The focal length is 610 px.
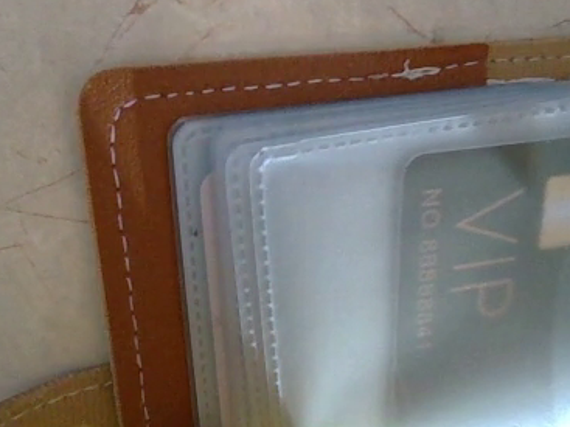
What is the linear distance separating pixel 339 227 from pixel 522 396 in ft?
0.156

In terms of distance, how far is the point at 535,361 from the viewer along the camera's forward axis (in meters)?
0.102

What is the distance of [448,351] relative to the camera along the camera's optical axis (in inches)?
3.78

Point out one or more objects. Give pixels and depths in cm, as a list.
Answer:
- card holder [152, 263]: 8.1 cm

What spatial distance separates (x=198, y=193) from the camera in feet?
0.258

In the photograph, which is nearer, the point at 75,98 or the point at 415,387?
the point at 75,98

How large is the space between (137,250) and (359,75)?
0.039 meters

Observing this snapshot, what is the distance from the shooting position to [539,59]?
0.312ft

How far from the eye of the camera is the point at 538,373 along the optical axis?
0.103 m

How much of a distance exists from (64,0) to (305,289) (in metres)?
0.048

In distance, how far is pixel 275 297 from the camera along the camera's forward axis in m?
0.083

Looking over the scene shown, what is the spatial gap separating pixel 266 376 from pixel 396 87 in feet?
0.148

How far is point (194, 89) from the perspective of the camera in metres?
0.078

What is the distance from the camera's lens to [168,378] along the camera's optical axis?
0.283ft

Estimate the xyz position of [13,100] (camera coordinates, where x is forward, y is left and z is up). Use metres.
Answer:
(0.073, 0.033, 0.014)

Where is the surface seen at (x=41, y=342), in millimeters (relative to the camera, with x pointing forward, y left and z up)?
(83, 34, -18)
